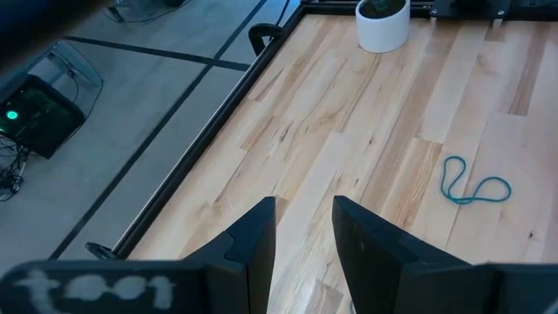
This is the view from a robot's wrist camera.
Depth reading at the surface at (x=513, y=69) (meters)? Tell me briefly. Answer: Roughly 0.46 m.
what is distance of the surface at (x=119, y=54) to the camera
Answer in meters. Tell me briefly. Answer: Roughly 2.99 m.
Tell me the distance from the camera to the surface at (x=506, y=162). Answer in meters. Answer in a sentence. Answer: I'd estimate 0.39 m.
